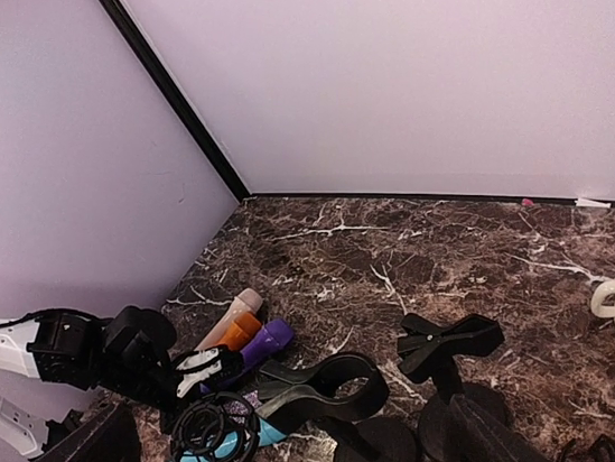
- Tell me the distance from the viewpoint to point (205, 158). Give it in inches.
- 38.6 inches
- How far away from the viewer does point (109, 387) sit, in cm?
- 39.7 centimetres
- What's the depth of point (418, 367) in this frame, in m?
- 0.253 metres
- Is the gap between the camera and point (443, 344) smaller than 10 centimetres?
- Nope
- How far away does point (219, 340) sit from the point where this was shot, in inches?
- 24.7 inches
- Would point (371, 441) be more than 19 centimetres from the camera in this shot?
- Yep
